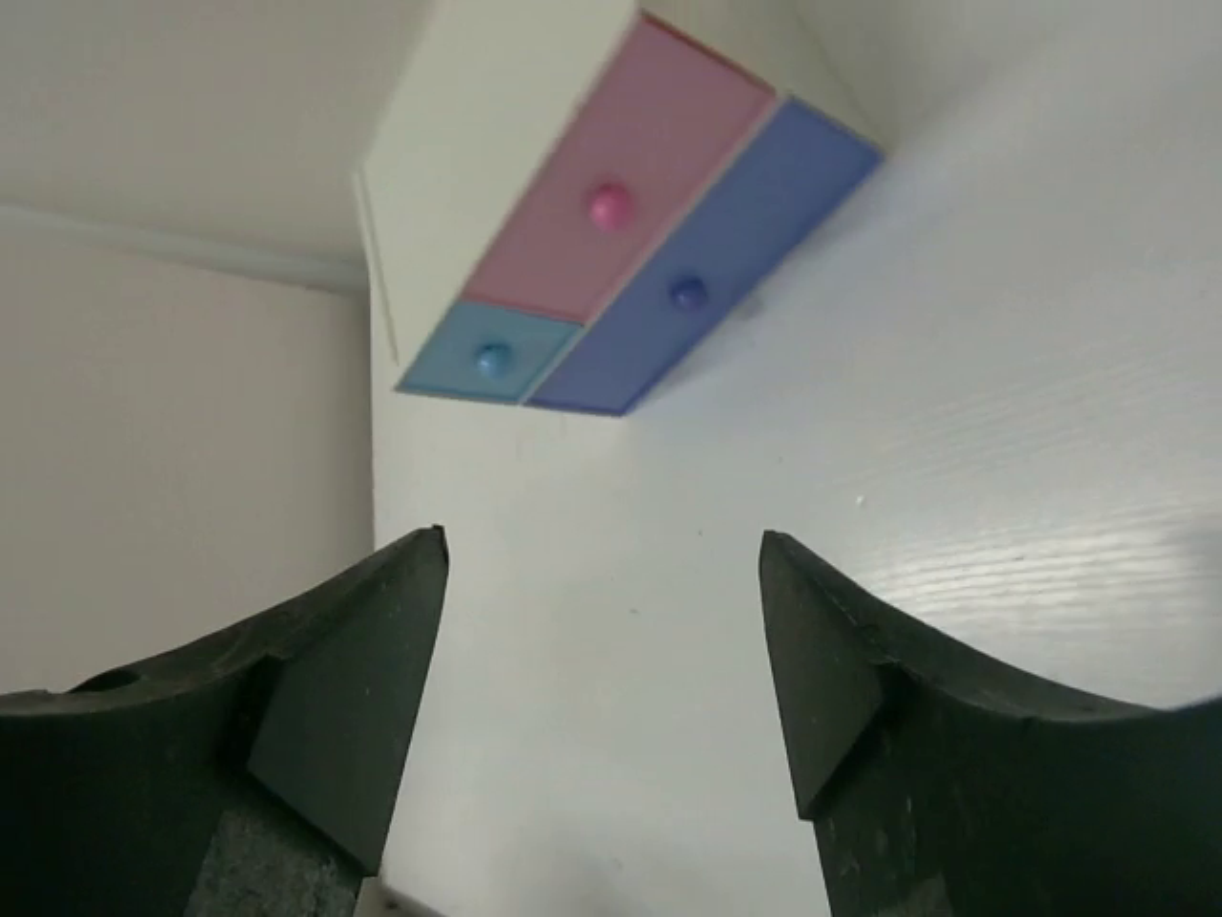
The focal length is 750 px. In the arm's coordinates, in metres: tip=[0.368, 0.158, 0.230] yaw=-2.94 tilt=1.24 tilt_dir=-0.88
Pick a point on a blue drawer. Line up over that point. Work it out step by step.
Blue drawer: at (804, 163)
Spot straight below the gripper: (1082, 547)
Error right in the picture ~ -0.084 m
Error up in the picture ~ 0.169 m
Picture right, in the arm's axes = (cos(yaw), sin(yaw)) = (cos(-2.94), sin(-2.94)) = (-0.980, -0.200)
Picture up, in the arm's axes = (-sin(yaw), cos(yaw)) = (0.200, -0.980)
Move = error right * picture right + error up * picture up = -0.084 * (-0.980, -0.200) + 0.169 * (0.200, -0.980) = (0.116, -0.149) m
Goal = tip + move = (0.368, 0.158) + (0.116, -0.149) = (0.484, 0.009) m
Length of the move = sqrt(0.116**2 + (-0.149)**2) = 0.189 m
Lined up before the move (within 0.02 m)? 0.189 >= 0.02, so no
